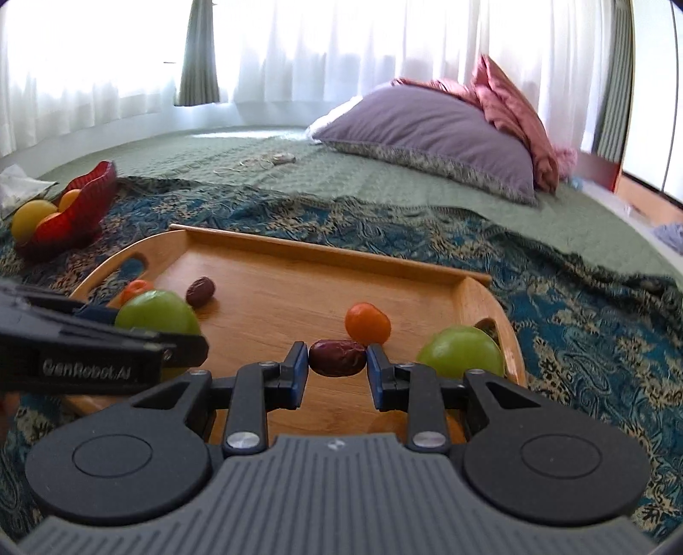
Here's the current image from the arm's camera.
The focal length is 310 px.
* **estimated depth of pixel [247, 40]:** 131 cm.
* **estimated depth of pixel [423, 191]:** 65 cm.
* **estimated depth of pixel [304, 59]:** 136 cm.
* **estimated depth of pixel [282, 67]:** 140 cm.
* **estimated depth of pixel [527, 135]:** 76 cm.
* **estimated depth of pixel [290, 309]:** 27 cm.
